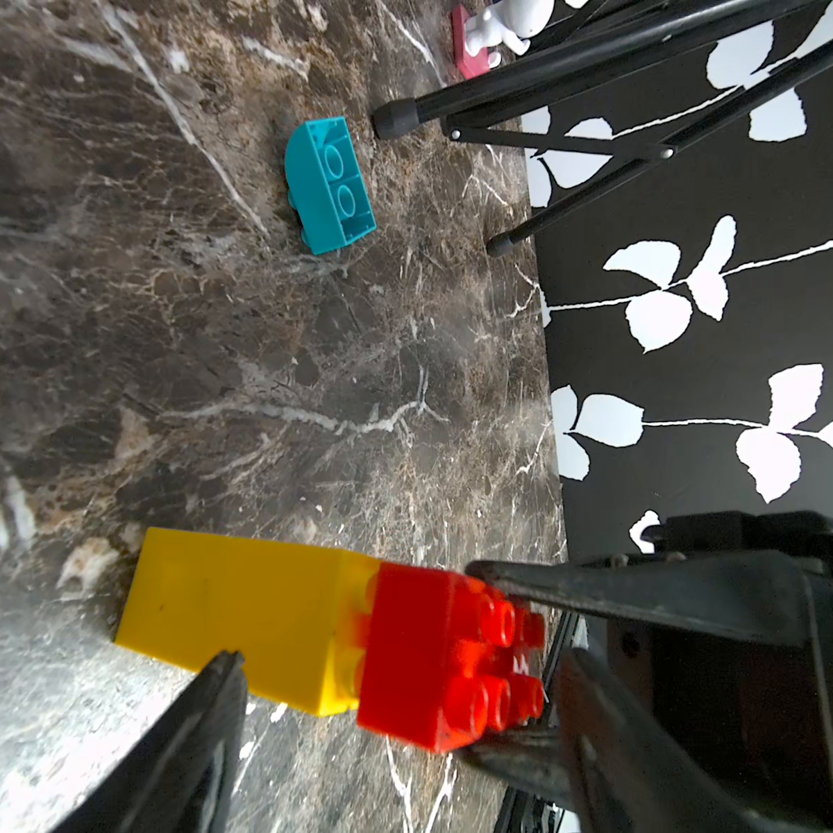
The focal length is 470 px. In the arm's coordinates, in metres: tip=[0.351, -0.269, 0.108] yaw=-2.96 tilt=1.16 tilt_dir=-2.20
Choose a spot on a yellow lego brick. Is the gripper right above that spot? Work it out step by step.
Yellow lego brick: at (269, 600)
Where the gripper would land: (394, 668)
Gap right in the image ≈ -0.003 m
Gap up in the image ≈ 0.011 m
Image right, in the arm's axes = (cos(yaw), sin(yaw)) = (cos(-2.96), sin(-2.96)) = (-0.984, -0.181)
Image up, in the arm's axes = (-sin(yaw), cos(yaw)) = (0.181, -0.984)
Move = gap right × image right + gap up × image up = -0.003 × (-0.984, -0.181) + 0.011 × (0.181, -0.984) = (0.005, -0.010) m
Target = tip + move = (0.351, -0.269) + (0.005, -0.010) = (0.356, -0.279) m
Length of the move = √(0.005² + (-0.010)²) = 0.011 m
Lined up (within 0.02 m)? 0.011 < 0.02, so yes
